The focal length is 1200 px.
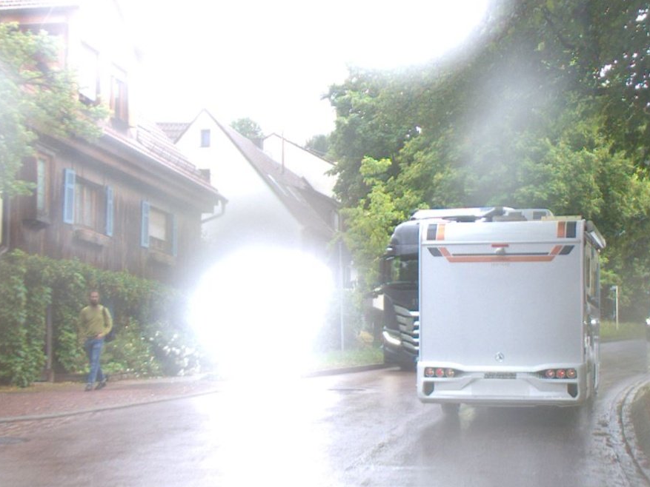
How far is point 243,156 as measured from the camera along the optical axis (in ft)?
160

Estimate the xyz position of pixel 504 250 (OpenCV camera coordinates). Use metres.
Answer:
(2.30, 0.09, 15.28)

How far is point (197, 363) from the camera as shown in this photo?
29545 millimetres

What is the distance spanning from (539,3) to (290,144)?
55966 mm

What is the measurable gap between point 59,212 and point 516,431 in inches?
567

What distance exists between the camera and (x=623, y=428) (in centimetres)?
1459

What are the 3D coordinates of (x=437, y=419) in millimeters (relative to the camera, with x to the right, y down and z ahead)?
(1530, 2279, 16148)

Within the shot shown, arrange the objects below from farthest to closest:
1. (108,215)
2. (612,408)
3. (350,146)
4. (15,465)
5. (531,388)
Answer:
(350,146)
(108,215)
(612,408)
(531,388)
(15,465)

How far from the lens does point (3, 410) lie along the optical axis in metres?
18.1

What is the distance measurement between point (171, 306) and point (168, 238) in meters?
2.19

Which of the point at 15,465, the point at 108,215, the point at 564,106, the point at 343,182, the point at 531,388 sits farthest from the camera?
the point at 343,182

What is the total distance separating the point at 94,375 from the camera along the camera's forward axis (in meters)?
23.3

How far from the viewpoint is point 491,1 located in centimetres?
996

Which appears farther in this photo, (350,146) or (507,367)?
(350,146)

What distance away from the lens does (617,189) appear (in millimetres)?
48264

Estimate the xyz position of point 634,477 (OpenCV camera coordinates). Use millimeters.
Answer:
(2862, 2064, 10842)

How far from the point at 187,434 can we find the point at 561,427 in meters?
4.70

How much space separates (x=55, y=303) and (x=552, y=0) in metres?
18.5

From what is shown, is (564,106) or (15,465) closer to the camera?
(15,465)

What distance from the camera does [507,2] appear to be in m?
10.1

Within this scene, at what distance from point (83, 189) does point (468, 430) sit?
1579 centimetres

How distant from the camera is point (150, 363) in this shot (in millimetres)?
27957

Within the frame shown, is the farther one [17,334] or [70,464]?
[17,334]
